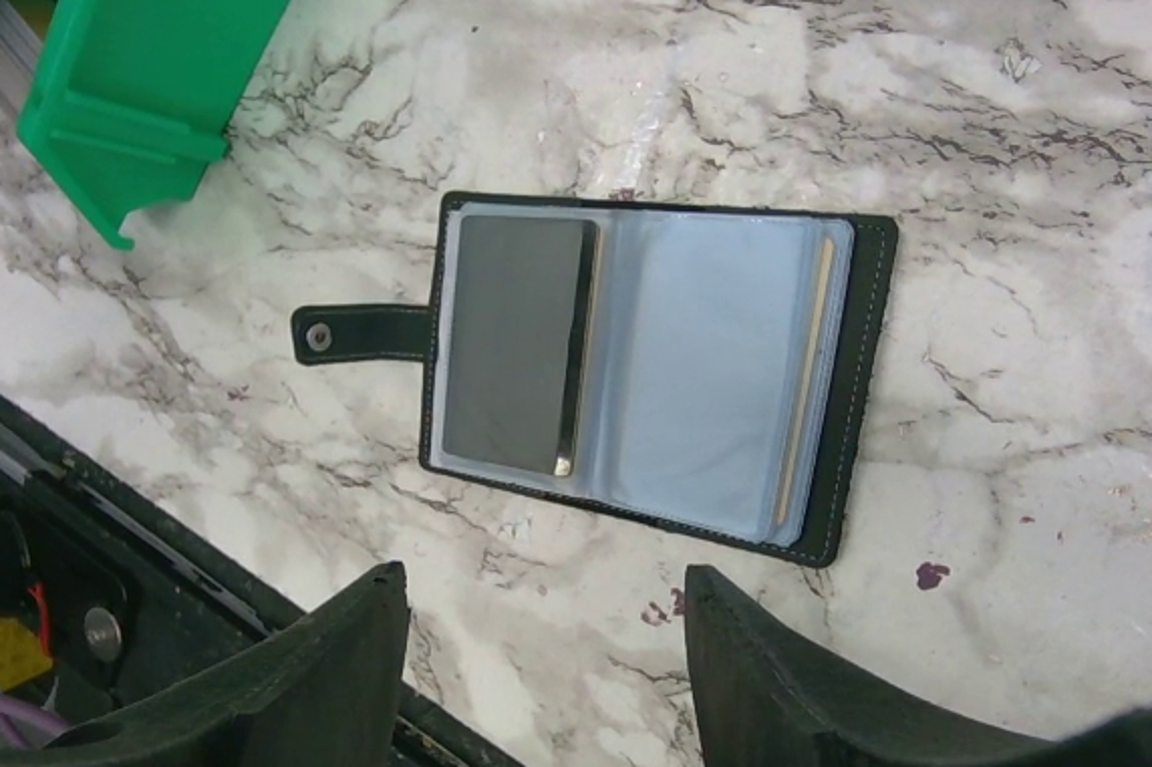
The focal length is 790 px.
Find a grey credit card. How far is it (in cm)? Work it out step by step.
Pixel: (524, 268)
Edges: (507, 465), (529, 218)
Size in the image = √((529 - 507)² + (465 - 218)²) = 248 px
Physical size ≈ 8.5 cm
Distance = focal length × physical size / size in the image = 790 × 8.5 / 248 = 27.1 cm
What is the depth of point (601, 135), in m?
0.26
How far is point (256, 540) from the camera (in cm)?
36.1
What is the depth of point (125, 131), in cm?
29.6
